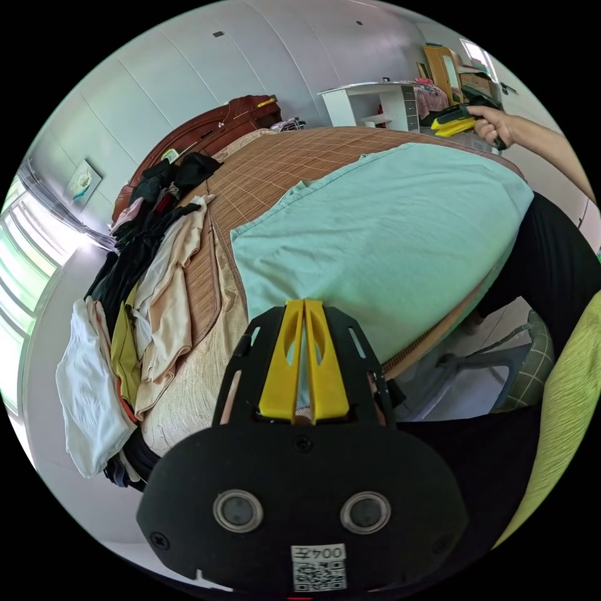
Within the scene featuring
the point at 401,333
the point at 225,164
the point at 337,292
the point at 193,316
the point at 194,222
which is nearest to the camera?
the point at 401,333

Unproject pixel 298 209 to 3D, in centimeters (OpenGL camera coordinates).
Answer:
(-1.0, 25.3, -42.0)

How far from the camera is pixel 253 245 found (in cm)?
39.3

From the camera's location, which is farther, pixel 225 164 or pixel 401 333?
pixel 225 164

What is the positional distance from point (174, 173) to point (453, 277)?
2.48 m

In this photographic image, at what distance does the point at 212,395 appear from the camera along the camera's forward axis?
0.748 ft

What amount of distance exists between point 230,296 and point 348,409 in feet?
1.18

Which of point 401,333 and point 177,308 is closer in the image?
point 401,333

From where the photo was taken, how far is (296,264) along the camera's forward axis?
292 mm

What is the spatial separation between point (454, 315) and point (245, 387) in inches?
10.36

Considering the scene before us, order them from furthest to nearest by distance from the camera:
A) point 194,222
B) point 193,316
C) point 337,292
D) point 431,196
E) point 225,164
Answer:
1. point 225,164
2. point 194,222
3. point 193,316
4. point 431,196
5. point 337,292

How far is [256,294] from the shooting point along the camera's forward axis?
271 millimetres

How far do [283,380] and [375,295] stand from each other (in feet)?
0.58

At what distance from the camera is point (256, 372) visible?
0.242ft

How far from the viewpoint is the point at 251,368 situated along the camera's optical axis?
75mm

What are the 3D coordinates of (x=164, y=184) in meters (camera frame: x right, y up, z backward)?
(-1.514, 1.343, -1.297)

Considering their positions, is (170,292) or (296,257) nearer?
(296,257)

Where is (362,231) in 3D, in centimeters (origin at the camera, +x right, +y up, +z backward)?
(10.3, 13.0, -27.9)

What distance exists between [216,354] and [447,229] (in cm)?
43.6

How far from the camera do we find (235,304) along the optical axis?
0.34 metres

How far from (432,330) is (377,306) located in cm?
8.3

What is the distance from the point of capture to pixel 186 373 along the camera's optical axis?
0.28m

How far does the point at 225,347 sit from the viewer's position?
274 millimetres
